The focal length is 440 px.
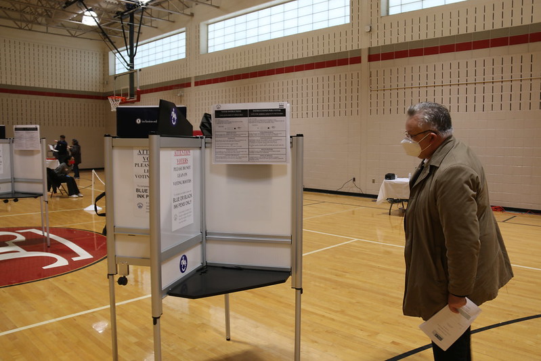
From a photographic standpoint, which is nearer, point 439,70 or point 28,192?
point 28,192

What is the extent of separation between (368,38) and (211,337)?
9.59 meters

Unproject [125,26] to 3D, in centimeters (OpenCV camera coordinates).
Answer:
(-613, -653, 1853)

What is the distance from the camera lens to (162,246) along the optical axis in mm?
2088

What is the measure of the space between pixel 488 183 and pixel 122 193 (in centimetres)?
883

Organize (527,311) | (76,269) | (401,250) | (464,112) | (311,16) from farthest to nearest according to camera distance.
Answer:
(311,16) → (464,112) → (401,250) → (76,269) → (527,311)

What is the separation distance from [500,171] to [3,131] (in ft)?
30.4

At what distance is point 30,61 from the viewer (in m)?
18.6

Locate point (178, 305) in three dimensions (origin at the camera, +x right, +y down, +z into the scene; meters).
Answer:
(-0.82, 1.12, 3.92)

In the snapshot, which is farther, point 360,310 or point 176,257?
point 360,310

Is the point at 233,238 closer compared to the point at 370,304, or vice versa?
the point at 233,238

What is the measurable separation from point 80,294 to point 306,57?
9794 mm

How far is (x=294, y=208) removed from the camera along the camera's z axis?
8.02 feet

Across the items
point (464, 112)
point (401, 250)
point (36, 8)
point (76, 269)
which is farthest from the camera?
point (36, 8)

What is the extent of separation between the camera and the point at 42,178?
5918 millimetres

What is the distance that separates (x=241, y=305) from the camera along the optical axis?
3924mm

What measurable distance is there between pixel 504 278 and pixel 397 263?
3213 mm

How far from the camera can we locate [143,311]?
12.4 ft

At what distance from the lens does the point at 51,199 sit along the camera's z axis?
439 inches

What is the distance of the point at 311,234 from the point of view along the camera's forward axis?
7.06 meters

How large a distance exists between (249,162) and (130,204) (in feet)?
2.29

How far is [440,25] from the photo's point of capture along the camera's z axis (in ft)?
32.2

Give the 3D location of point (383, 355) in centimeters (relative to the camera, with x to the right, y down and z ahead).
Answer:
(76, 118, 296)
